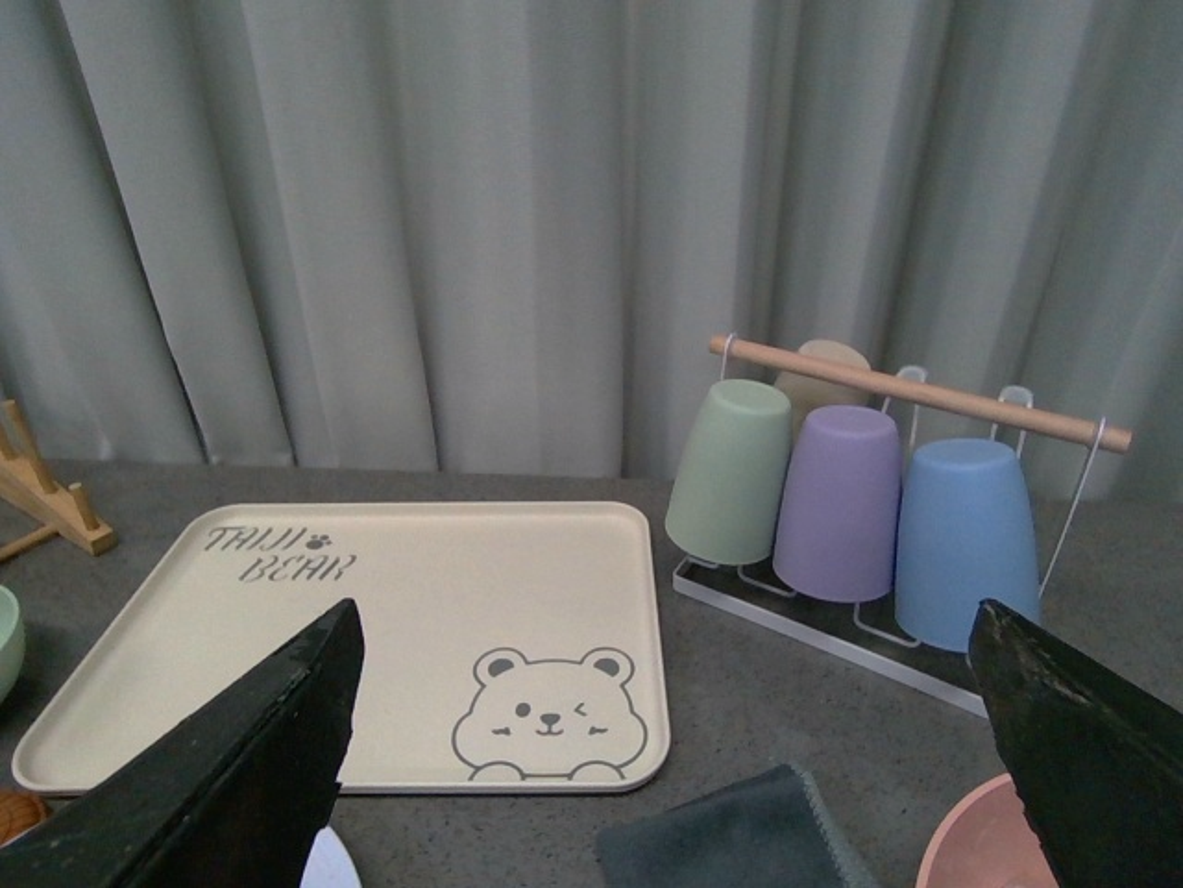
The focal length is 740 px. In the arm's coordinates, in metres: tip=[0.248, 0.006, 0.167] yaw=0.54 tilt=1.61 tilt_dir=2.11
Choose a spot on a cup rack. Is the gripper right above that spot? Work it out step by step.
Cup rack: pixel (921, 393)
Where the gripper would land: below the image
Error right in the image ≈ 0.185 m
Error up in the image ≈ 0.330 m
Image right, in the arm's axes = (cos(yaw), sin(yaw)) = (cos(0.54), sin(0.54)) = (0.858, 0.514)
Image up, in the arm's axes = (-sin(yaw), cos(yaw)) = (-0.514, 0.858)
Move = error right · image right + error up · image up = 0.185 · (0.858, 0.514) + 0.330 · (-0.514, 0.858) = (-0.011, 0.378) m
Goal = tip + move = (0.248, 0.006) + (-0.011, 0.378) = (0.237, 0.384) m
Length of the move = √((-0.011)² + 0.378²) = 0.378 m
Lined up (within 0.02 m)? 0.378 ≥ 0.02, so no
